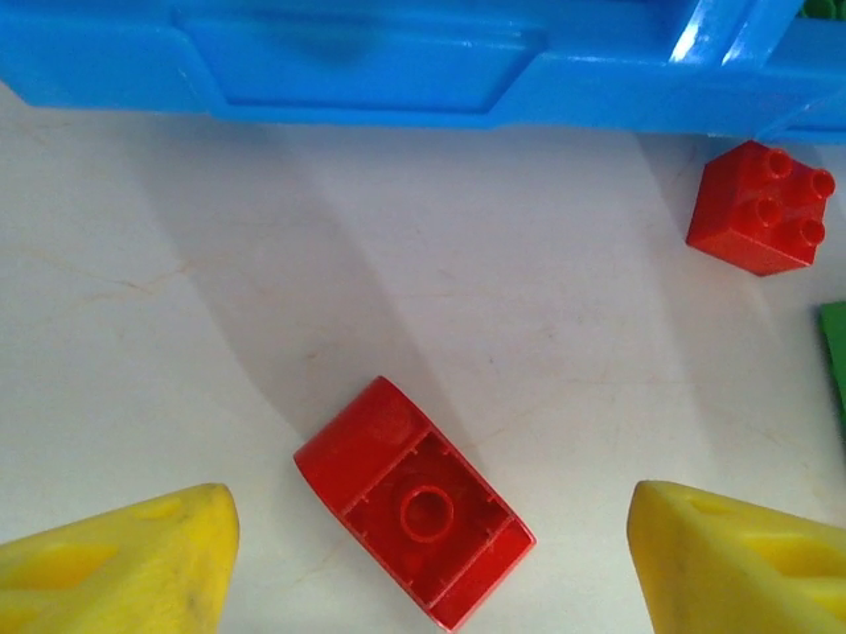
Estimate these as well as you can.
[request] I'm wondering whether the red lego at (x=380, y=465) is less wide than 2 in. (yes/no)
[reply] yes
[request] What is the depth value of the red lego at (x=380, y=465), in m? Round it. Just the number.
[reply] 0.13
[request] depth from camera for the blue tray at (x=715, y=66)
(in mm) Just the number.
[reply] 116
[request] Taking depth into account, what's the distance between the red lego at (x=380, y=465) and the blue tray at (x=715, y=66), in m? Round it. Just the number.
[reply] 0.12
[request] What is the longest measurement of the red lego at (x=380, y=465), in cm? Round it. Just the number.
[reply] 6
